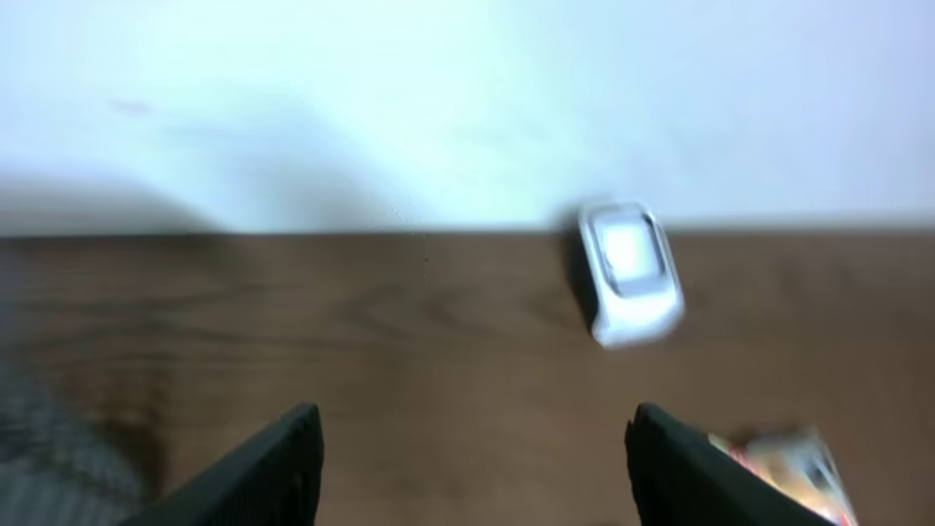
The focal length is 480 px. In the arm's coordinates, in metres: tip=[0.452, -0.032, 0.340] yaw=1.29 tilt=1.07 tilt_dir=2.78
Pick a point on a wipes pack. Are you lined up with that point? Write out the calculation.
Wipes pack: pixel (782, 463)
Going straight down, the gripper lands: below the image
Error right in the image ≈ 0.311 m
Error up in the image ≈ 0.064 m
Image right, in the arm's axes = (cos(yaw), sin(yaw)) = (cos(1.29), sin(1.29)) = (0.277, 0.961)
Image up, in the arm's axes = (-sin(yaw), cos(yaw)) = (-0.961, 0.277)
Move = error right × image right + error up × image up = 0.311 × (0.277, 0.961) + 0.064 × (-0.961, 0.277) = (0.025, 0.317) m
Goal = tip + move = (0.452, -0.032) + (0.025, 0.317) = (0.477, 0.285) m
Length of the move = √(0.025² + 0.317²) = 0.318 m
Lined up (within 0.02 m)? 0.318 ≥ 0.02, so no
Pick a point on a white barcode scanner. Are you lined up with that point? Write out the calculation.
White barcode scanner: pixel (631, 272)
Going straight down, the gripper lands: below the image
Error right in the image ≈ 0.199 m
Error up in the image ≈ 0.235 m
Image right, in the arm's axes = (cos(yaw), sin(yaw)) = (cos(1.29), sin(1.29)) = (0.277, 0.961)
Image up, in the arm's axes = (-sin(yaw), cos(yaw)) = (-0.961, 0.277)
Move = error right × image right + error up × image up = 0.199 × (0.277, 0.961) + 0.235 × (-0.961, 0.277) = (-0.171, 0.256) m
Goal = tip + move = (0.452, -0.032) + (-0.171, 0.256) = (0.281, 0.224) m
Length of the move = √((-0.171)² + 0.256²) = 0.308 m
Lined up (within 0.02 m)? 0.308 ≥ 0.02, so no
